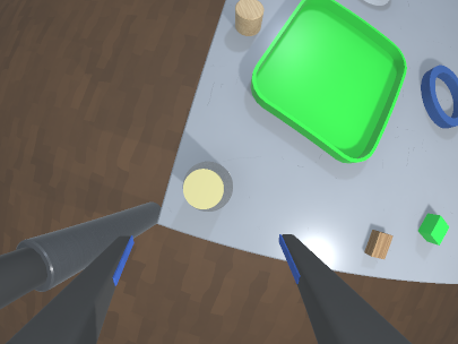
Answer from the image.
you're the gripper. is the block near [378, 244] less than 6 in from your fingertips? Reply YES or NO.
Answer:
NO
How far ahead of the fingertips is the tray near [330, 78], measured along the gripper's pointing direction (inches)? No need to be exact.
Answer:
8 in
Quick one: is the spot at pixel [428, 128] leftward of the tool tip? Reply YES or NO.
Answer:
NO
Is the block near [433, 229] beyond where the jaws end up after a 9 in advance along their pointing direction? Reply YES or NO.
Answer:
NO
In gripper-forward terms, how far away is the roll of tape near [432, 102] from the tips (inches)? No need to be exact.
Answer:
7 in
Give the distance from the end effector fingertips to the cylinder. Report lengths in inches. No need to be exact.
Answer:
11 in
lateral/vertical alignment correction for the block near [433, 229]
Report lengths in inches. No need to be exact.
Answer:
13 in to the right, then 4 in down
